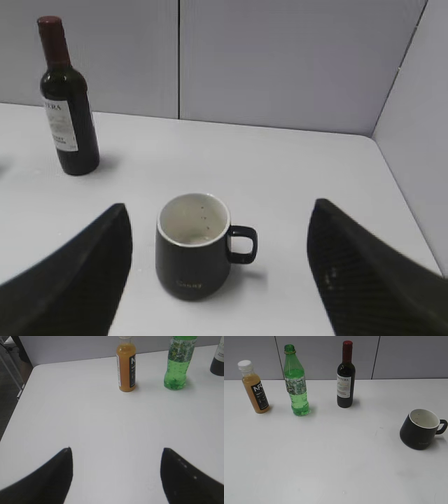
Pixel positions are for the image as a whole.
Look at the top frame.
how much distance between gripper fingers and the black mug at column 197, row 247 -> About 23 centimetres.
